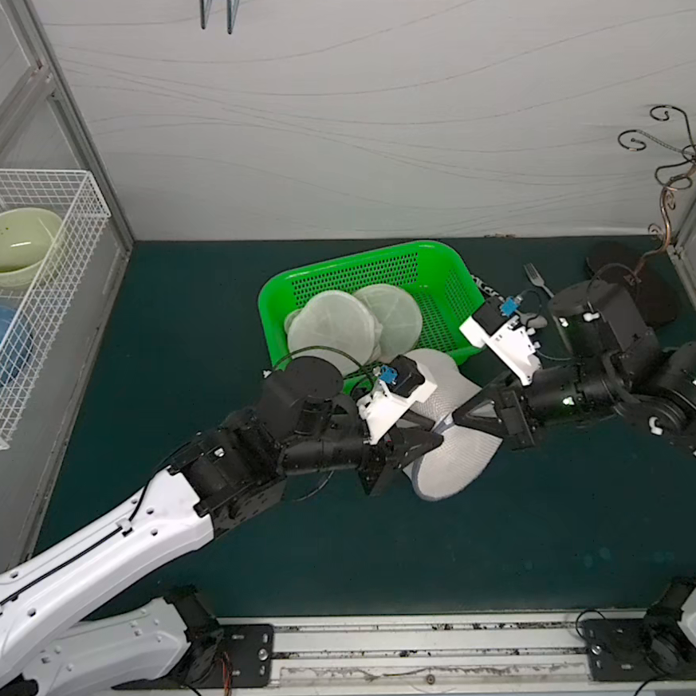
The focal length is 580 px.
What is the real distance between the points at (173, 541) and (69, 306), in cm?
38.5
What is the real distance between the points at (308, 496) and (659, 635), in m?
0.432
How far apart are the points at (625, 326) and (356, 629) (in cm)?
55.9
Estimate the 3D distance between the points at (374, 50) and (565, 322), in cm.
62.6
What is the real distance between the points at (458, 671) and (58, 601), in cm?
52.5
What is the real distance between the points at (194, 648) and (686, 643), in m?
0.539
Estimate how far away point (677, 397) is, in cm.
46.2
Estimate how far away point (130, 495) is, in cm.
49.2
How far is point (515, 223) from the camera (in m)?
1.260
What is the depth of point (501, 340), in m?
0.603
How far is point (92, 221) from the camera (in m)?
0.783
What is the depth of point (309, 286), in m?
1.079
